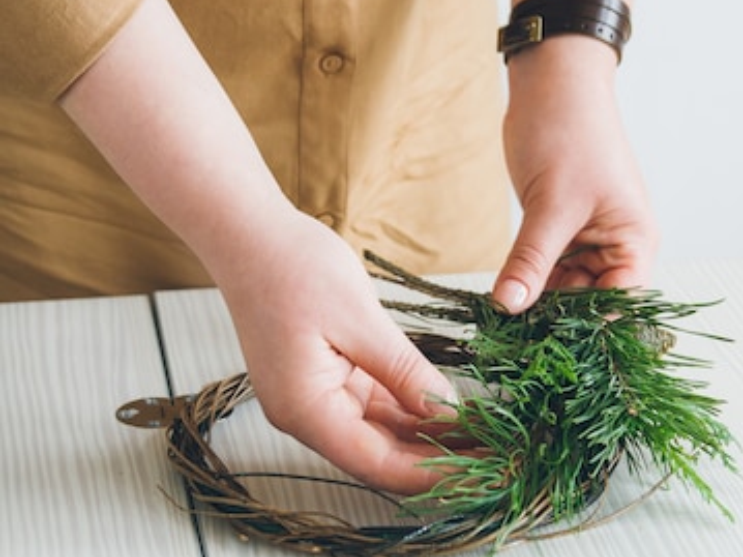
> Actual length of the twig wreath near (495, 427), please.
I'd say 9.5 in.
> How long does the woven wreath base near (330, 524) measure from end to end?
around 9.0 in
